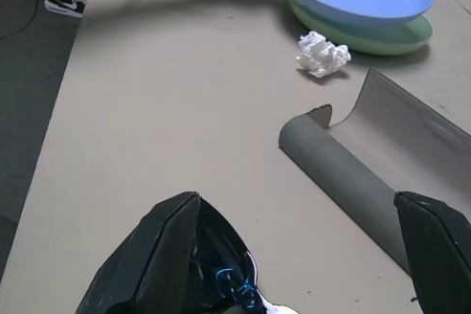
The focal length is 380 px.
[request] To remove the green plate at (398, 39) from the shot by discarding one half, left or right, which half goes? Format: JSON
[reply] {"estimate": "right"}
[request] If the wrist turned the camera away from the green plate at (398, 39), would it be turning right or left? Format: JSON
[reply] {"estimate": "left"}
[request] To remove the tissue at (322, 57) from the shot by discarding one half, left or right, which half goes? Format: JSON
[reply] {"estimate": "right"}
